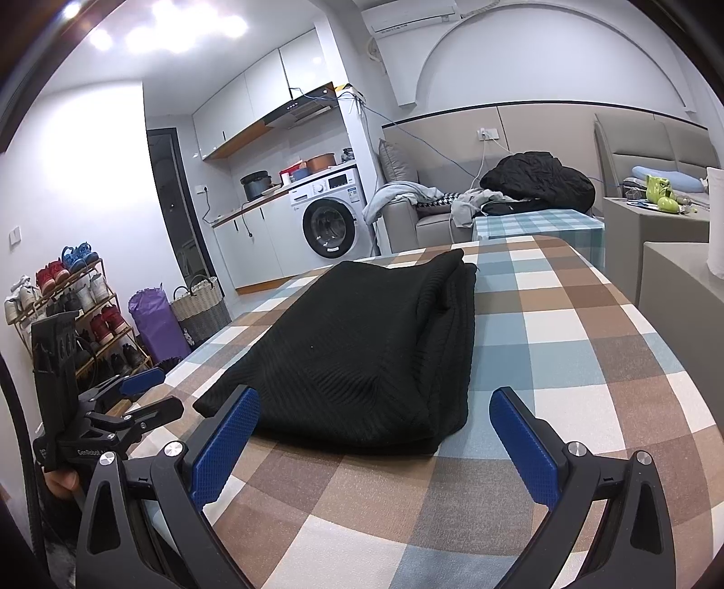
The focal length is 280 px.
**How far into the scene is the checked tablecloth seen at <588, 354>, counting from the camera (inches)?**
8.0 inches

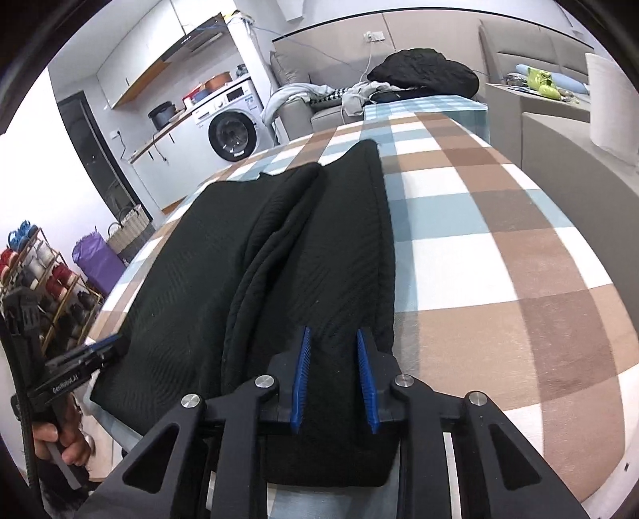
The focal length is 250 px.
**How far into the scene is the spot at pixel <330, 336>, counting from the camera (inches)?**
4.7 inches

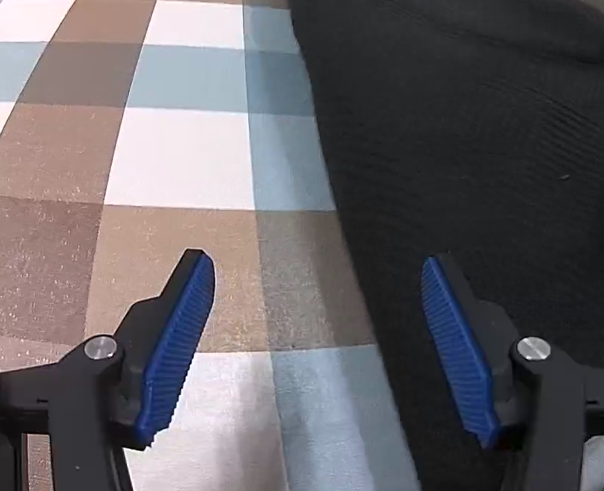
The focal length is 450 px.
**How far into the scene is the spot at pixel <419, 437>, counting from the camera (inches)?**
6.0 inches

